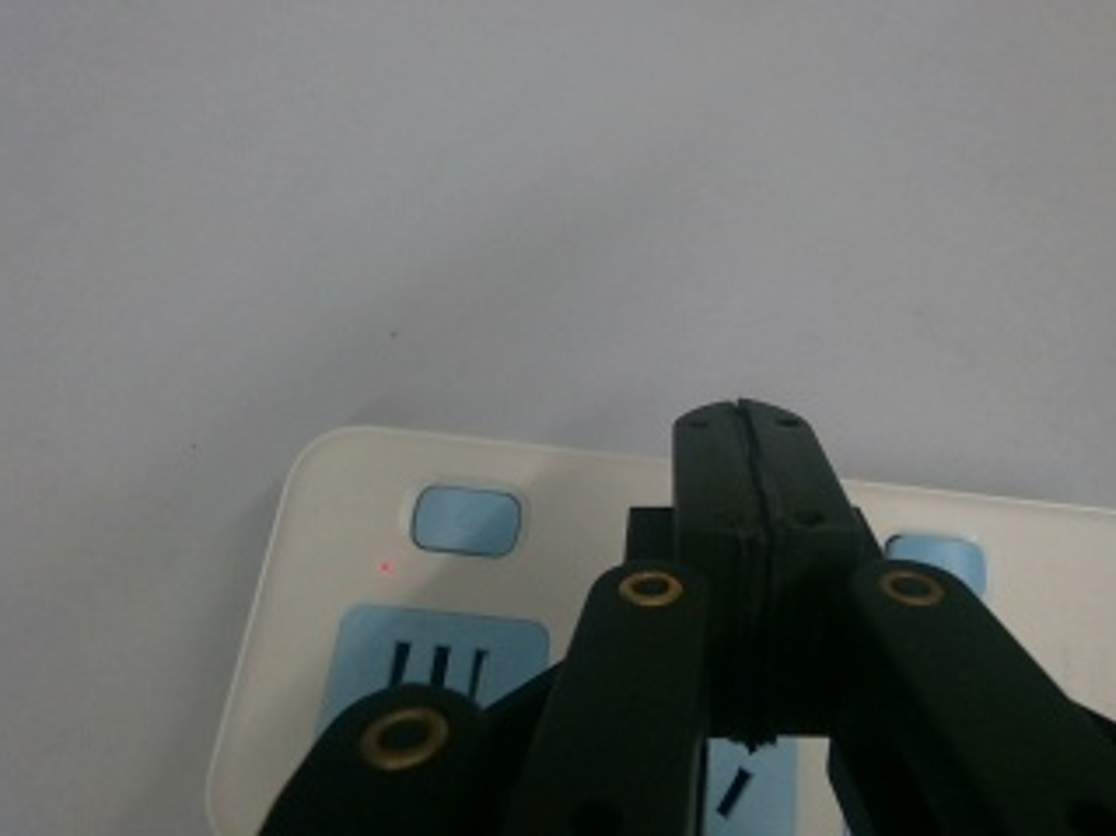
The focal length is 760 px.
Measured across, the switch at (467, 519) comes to 1.2 cm.
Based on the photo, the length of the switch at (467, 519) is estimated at 1.9 cm.
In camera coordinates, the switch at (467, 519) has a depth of 13.8 cm.
